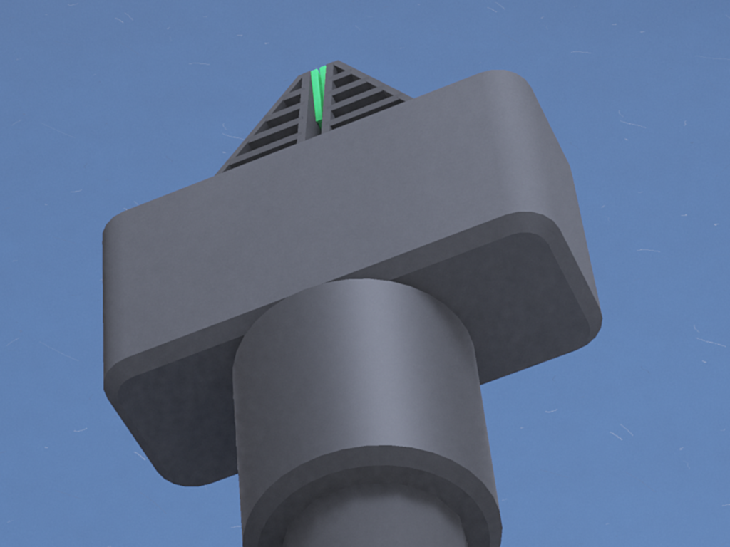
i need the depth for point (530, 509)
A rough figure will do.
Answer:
7 ft.
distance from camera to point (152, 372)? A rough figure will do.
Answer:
2 ft.
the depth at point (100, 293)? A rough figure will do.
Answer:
8 ft.
